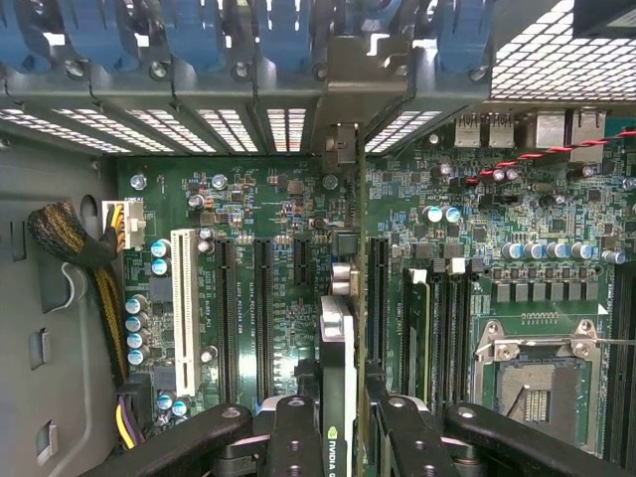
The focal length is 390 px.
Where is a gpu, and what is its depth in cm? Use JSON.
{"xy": [336, 358], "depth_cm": 13.2}
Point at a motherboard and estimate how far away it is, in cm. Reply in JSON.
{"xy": [268, 199], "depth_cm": 20.9}
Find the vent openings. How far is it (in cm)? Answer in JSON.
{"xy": [288, 128], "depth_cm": 14.0}
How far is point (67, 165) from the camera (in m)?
0.168
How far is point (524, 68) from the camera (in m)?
0.138
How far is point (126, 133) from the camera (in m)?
0.145
